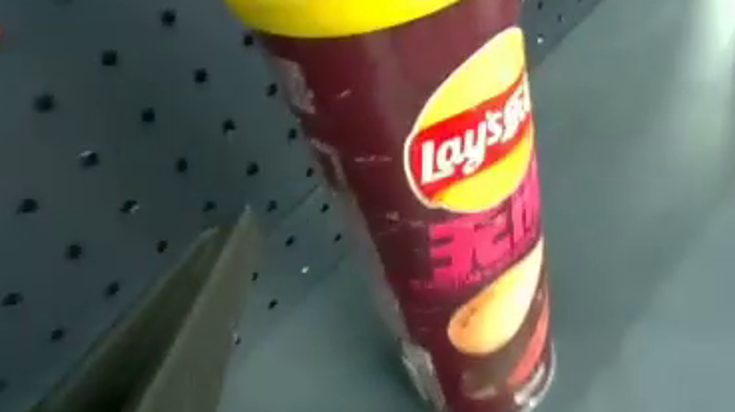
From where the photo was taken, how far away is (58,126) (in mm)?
237

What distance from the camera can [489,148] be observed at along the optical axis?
0.166m

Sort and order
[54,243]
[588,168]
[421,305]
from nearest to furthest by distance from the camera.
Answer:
[421,305] < [54,243] < [588,168]

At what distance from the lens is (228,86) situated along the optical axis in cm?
27.2

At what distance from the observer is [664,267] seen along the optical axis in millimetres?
301

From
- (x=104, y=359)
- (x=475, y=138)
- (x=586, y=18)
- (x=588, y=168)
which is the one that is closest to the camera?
(x=104, y=359)

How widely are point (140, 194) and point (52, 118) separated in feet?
0.138

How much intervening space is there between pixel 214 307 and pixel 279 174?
198mm

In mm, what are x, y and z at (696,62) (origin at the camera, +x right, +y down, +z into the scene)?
(212, -93, 402)

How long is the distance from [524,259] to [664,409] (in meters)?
0.111

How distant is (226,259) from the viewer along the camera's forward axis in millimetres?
116

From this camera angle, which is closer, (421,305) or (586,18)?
(421,305)

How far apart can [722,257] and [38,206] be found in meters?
0.290

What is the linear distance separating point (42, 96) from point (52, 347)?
0.320 feet

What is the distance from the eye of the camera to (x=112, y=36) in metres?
0.236

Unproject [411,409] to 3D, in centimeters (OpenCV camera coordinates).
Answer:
(2.0, 9.2, 28.9)

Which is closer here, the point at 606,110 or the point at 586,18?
the point at 606,110

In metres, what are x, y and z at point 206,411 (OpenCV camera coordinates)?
(-0.025, 0.032, 0.103)

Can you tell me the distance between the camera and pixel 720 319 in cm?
27.3

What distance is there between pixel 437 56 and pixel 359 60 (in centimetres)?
1.7

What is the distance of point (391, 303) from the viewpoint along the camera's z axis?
21.9 cm

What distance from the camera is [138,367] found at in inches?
3.67
